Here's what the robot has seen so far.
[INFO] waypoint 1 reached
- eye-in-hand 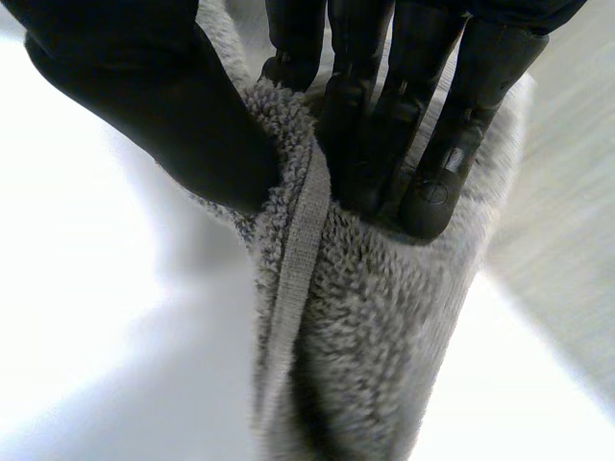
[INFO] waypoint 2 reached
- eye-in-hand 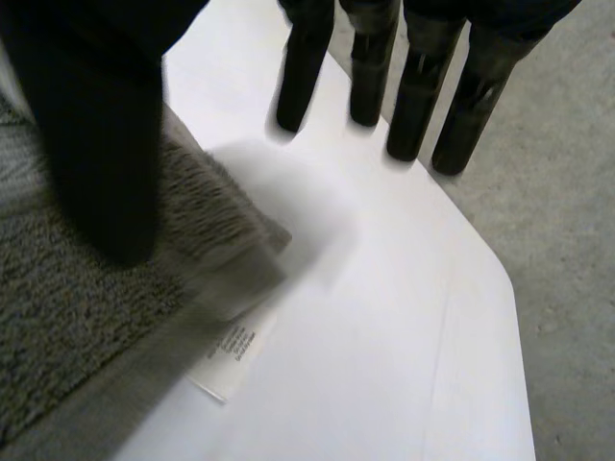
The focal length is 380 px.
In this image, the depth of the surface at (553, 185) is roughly 495mm.
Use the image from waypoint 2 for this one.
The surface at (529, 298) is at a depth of 569mm.
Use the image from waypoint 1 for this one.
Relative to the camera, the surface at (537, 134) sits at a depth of 563mm.
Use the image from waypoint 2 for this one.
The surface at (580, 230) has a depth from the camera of 505mm.
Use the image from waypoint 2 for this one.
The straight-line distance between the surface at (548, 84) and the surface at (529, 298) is 307mm.
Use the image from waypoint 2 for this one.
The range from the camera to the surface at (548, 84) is 454mm.
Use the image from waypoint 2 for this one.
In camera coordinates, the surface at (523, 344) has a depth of 600mm.
